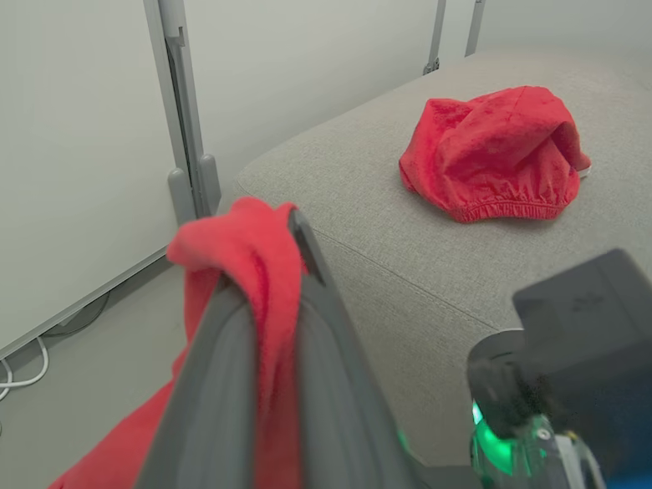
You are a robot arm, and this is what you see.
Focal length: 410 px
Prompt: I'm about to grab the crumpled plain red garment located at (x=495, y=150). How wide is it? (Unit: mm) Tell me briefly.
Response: The physical width of the crumpled plain red garment located at (x=495, y=150) comes out to 129mm.

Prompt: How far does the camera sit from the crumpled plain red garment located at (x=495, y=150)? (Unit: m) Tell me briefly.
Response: The z-distance from the camera to the crumpled plain red garment located at (x=495, y=150) is 0.406m.

